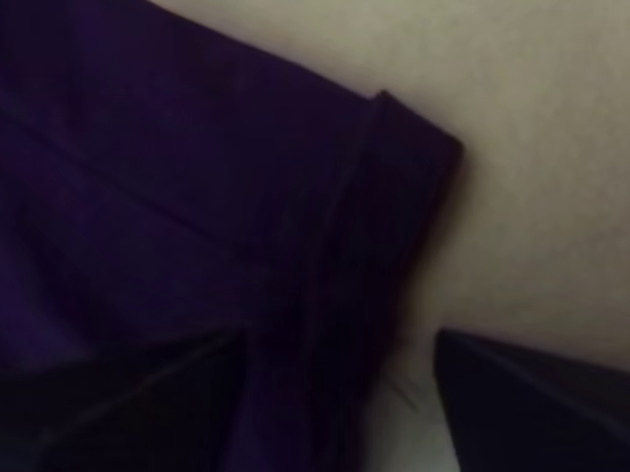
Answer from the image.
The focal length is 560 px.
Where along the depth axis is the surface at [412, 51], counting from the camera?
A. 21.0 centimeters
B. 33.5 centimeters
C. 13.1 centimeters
C. 13.1 centimeters
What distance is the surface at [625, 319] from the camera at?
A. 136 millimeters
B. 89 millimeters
B. 89 millimeters
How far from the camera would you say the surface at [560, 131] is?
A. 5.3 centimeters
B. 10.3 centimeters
B. 10.3 centimeters
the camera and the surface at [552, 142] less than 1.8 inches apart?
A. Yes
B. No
B. No
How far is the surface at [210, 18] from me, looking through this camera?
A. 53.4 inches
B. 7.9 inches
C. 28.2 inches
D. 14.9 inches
B. 7.9 inches
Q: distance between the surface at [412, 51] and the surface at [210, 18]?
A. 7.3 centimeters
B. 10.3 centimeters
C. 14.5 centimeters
B. 10.3 centimeters
